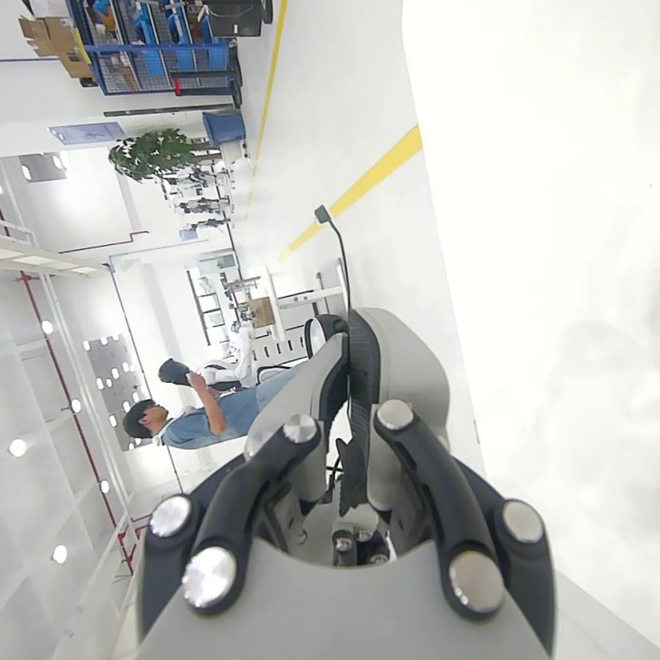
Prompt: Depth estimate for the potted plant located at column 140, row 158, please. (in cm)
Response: 471.8 cm

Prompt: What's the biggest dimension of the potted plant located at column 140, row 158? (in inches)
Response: 44.5 in

